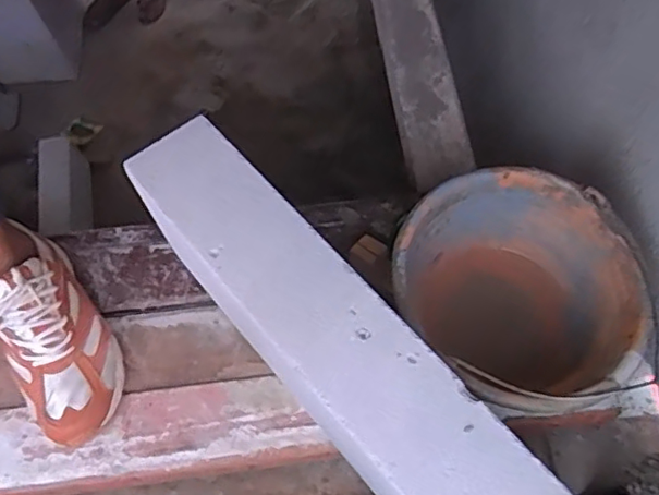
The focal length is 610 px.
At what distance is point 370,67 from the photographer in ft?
7.609

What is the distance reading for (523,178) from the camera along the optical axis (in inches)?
25.16

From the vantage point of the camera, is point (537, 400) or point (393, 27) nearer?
point (537, 400)

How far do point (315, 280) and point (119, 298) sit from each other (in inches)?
13.47

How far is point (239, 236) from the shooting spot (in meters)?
0.588

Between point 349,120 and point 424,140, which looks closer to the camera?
point 424,140

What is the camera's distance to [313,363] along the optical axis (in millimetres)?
523

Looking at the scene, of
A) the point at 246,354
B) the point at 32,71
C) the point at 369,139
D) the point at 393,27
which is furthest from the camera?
the point at 32,71

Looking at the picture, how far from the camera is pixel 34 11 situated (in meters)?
2.133

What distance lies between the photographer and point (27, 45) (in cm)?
225.3

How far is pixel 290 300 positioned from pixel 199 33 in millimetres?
2131

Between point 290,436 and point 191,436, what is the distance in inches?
4.40

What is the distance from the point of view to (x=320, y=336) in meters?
0.535

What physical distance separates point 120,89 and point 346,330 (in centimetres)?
212.7

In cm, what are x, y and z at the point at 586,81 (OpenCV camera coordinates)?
(33.5, -21.7, 78.5)

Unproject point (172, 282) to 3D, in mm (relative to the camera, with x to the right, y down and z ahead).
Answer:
(-200, 45, 792)

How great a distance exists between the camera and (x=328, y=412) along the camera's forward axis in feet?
1.665

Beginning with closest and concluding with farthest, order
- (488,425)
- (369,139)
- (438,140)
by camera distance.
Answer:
(488,425) → (438,140) → (369,139)

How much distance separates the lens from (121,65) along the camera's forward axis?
2420mm

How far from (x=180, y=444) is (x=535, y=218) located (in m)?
0.470

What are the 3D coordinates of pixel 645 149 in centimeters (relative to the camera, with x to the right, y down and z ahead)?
(33.6, -10.4, 63.6)

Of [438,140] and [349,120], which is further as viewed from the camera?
[349,120]

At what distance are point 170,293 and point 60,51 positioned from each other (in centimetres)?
188.0
